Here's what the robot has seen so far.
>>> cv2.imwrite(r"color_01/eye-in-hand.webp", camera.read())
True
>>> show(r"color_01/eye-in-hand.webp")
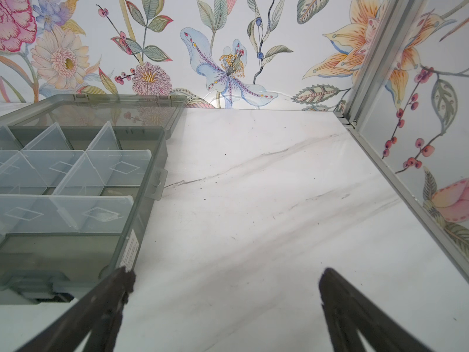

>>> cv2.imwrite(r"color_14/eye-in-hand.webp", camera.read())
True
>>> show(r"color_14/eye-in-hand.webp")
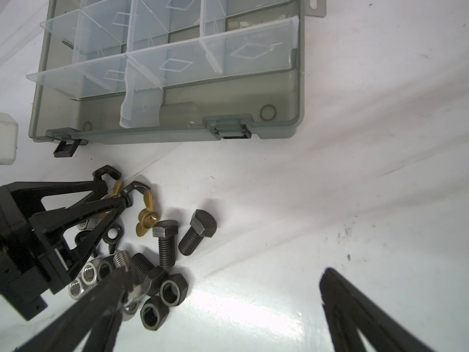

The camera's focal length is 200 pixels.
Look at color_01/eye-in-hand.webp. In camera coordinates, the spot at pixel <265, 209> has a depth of 244 millimeters.
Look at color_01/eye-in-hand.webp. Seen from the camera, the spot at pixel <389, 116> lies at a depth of 385 millimeters.
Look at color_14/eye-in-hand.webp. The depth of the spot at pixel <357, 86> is 169 millimeters.
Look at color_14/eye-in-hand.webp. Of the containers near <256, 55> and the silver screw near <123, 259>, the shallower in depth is the containers.
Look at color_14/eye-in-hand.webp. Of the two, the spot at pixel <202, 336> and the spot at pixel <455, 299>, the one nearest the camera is the spot at pixel <455, 299>.
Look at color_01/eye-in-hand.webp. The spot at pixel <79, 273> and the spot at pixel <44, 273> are 51 millimeters apart.
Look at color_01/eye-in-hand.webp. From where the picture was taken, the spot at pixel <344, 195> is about 267 millimeters away.
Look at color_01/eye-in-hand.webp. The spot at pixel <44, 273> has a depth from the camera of 132 millimeters.
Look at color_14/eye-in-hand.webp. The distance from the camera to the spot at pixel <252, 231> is 185 millimeters.
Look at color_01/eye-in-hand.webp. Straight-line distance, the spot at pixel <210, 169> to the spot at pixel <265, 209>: 97 millimeters.
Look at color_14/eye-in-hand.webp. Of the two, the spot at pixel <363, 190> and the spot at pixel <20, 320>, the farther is the spot at pixel <20, 320>.
